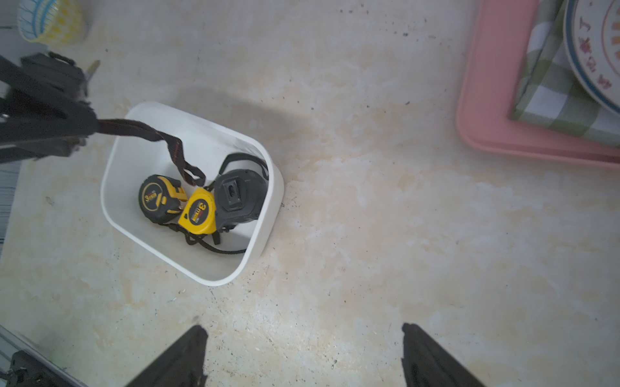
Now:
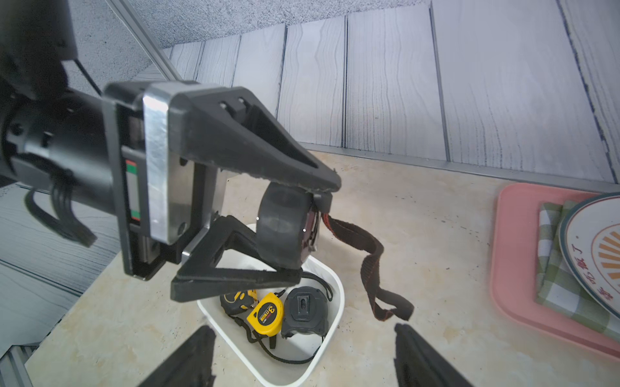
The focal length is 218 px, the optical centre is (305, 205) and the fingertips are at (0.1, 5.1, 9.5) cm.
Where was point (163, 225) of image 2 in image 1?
out of view
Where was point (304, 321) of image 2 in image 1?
[237, 210]
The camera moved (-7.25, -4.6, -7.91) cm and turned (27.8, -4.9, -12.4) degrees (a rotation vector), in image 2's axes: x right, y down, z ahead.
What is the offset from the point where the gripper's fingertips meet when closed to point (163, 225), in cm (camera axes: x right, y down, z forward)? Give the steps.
Match in image 1: out of view, so can't triangulate
Depth by eye ≈ 10.7 cm
Right of the camera = (x − centre x) × depth / focal length = (163 − 305) × 10.7 / 218 = -7.0 cm
Down from the camera = (y − centre y) × depth / focal length = (225 − 205) × 10.7 / 218 = 1.0 cm
From the fingertips = (right, down, depth) − fingertips = (-7.0, 1.0, 10.7) − (0.1, 5.1, 9.5) = (-7.1, -4.1, 1.2) cm
Would closing now pinch that exact spot? no
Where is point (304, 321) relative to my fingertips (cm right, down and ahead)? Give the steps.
Match in image 1: (237, 210)
Lens distortion: small
Corrected for the turn = (237, 210) rotated by (-27.8, 4.9, 12.4) degrees = (238, 308)
Disparity in x = 238 − 304 = -66 px
Pixels from centre = 238 − 305 = -67 px
Depth = (focal length × move right − pixels from centre × move ahead) / disparity = (218 × (-7.25) − (-67) × (-7.91)) / (-66) = (-1580.5 − 529.97) / (-66) = -2110.47 / (-66) = 32.0 cm
Right of the camera ≈ -0.2 cm
Down from the camera ≈ 15.9 cm
From the fingertips = (right, down, depth) − fingertips = (-0.2, 15.9, 32.0) − (0.1, 5.1, 9.5) = (-0.3, 10.8, 22.5) cm
Would closing now pinch that exact spot? no
